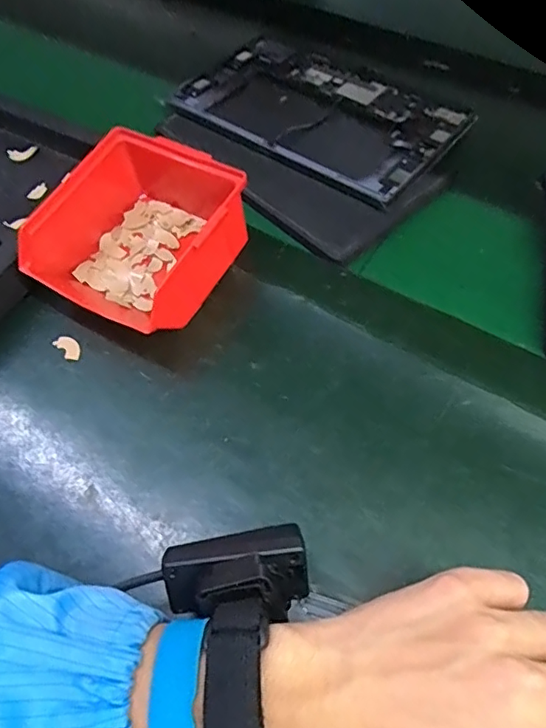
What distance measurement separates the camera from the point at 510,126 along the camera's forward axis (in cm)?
56.2

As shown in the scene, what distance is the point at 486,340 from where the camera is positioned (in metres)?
0.391

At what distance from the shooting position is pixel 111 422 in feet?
1.191

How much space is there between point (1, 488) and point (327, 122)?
1.352ft

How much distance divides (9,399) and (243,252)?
204 mm

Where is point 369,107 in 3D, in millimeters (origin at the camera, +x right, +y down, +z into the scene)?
(91, -243, 512)

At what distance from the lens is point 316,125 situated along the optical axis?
1.649 feet

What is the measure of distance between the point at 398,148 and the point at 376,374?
230 millimetres

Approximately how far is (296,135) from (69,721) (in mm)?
465

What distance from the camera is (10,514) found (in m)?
0.341

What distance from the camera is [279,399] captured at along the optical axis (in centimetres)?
36.8

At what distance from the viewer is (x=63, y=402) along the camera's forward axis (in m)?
0.375

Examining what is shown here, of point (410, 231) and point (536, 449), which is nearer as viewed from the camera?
point (536, 449)

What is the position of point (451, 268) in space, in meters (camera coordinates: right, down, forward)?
(0.140, -0.075, 0.424)

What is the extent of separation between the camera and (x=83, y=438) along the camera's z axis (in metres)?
0.361

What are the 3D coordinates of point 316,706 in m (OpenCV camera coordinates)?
(0.017, 0.135, 0.213)

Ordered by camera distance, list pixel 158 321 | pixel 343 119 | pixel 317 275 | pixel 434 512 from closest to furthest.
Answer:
pixel 434 512
pixel 158 321
pixel 317 275
pixel 343 119

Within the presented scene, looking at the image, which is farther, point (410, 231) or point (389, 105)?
point (389, 105)

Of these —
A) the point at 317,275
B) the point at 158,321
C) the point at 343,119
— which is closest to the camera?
the point at 158,321

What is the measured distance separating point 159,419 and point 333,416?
0.117m

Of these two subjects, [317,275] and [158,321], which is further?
[317,275]

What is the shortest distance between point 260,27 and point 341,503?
1.815ft

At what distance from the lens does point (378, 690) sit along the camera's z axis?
21.1 centimetres
